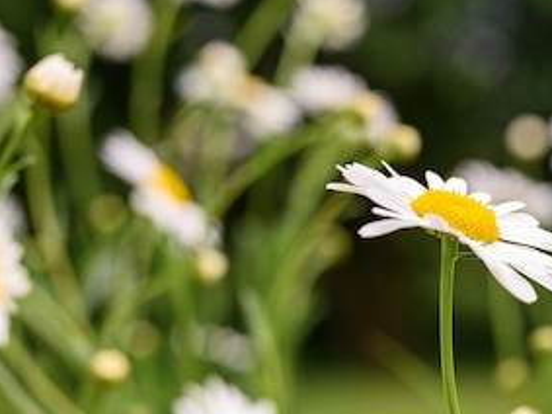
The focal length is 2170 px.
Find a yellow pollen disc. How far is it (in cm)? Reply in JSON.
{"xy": [461, 213], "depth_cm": 35.4}
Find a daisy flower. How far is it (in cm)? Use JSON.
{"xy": [465, 223], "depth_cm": 35.1}
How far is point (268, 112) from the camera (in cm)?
71.2
